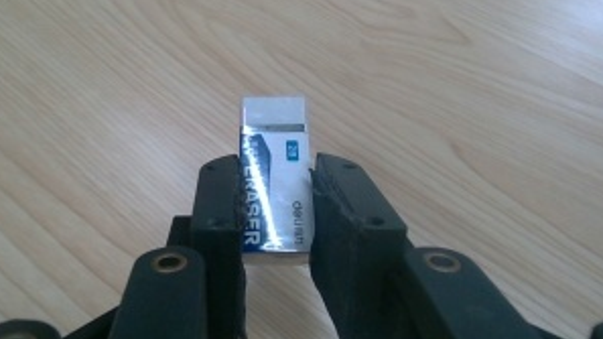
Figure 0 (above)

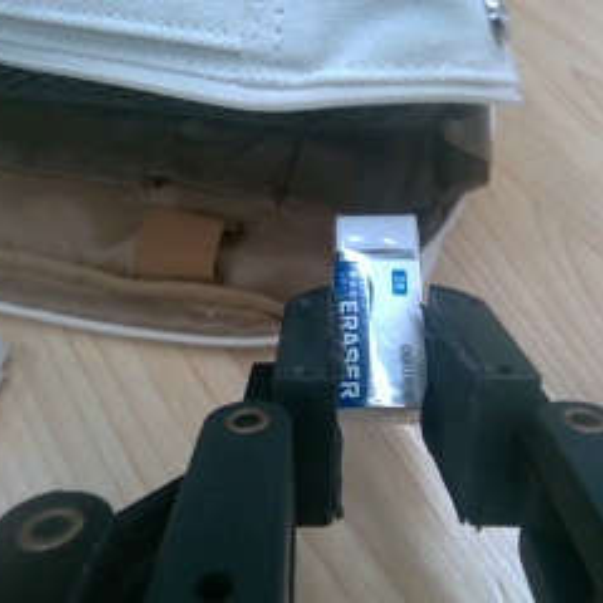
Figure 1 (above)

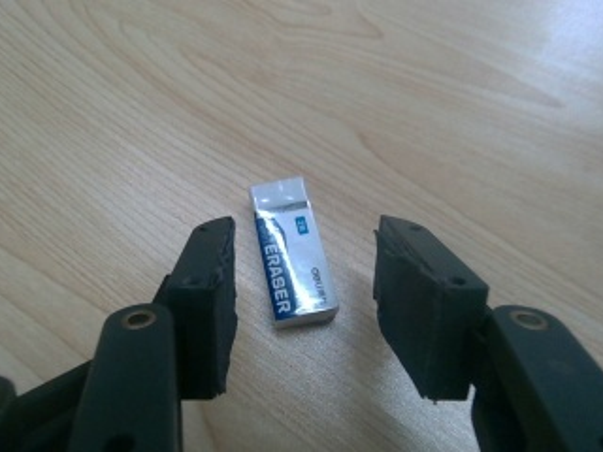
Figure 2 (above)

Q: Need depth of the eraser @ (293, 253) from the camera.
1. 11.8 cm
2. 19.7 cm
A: 1
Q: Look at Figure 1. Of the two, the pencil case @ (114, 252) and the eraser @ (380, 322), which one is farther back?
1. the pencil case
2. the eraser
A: 1
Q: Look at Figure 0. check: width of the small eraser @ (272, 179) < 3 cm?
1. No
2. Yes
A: 2
